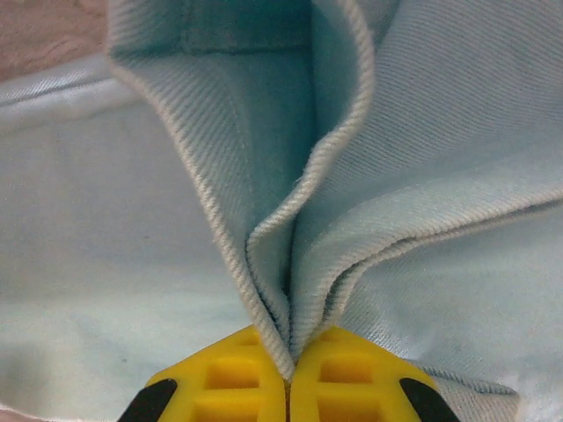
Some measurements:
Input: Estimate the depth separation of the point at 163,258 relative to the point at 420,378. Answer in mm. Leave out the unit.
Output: 177
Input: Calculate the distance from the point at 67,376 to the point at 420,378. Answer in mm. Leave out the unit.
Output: 308
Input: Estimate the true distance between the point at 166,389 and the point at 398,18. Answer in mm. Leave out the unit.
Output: 189
